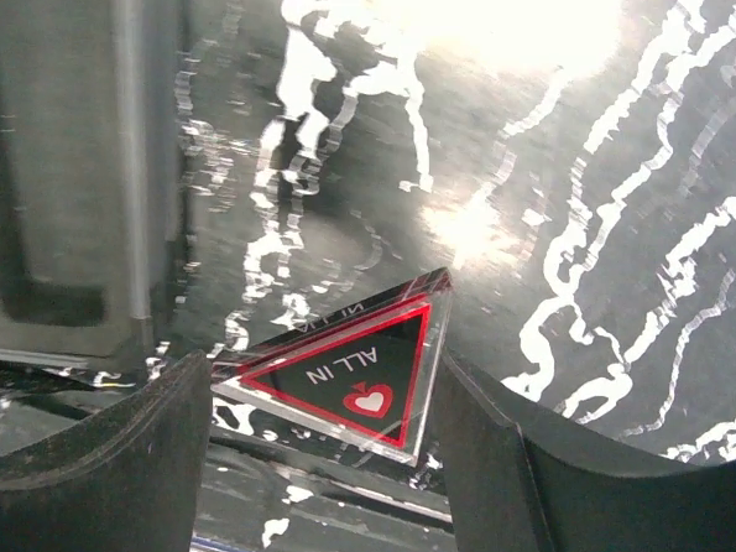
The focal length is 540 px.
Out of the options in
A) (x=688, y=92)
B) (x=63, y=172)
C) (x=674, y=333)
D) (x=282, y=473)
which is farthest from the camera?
(x=282, y=473)

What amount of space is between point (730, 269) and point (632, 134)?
0.268 ft

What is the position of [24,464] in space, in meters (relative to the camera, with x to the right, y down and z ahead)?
(-0.045, 0.025, 0.067)

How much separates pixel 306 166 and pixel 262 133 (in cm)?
2.2

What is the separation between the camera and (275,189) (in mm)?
228

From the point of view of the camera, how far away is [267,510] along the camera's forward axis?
0.311 metres

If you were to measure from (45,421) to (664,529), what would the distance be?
318 mm

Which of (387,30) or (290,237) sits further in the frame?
(290,237)

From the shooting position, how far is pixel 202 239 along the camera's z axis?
0.775 feet

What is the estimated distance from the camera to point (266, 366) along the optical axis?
14.1 cm

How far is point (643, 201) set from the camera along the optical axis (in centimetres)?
23.4

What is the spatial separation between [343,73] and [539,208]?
10.0cm

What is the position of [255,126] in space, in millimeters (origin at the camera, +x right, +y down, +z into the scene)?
(-46, -61, 217)

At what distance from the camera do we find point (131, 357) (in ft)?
0.658

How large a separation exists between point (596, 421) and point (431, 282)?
0.191 meters

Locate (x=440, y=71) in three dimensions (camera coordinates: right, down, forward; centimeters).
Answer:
(2.8, -7.9, 21.0)

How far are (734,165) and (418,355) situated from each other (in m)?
0.175

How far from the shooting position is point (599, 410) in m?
0.280

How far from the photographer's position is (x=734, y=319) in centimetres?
26.0

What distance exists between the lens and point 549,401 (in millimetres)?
277

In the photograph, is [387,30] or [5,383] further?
[5,383]

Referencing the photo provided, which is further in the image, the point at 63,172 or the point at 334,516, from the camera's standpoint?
the point at 334,516

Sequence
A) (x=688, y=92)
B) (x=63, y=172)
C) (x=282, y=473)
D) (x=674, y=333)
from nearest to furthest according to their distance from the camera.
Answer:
(x=63, y=172), (x=688, y=92), (x=674, y=333), (x=282, y=473)
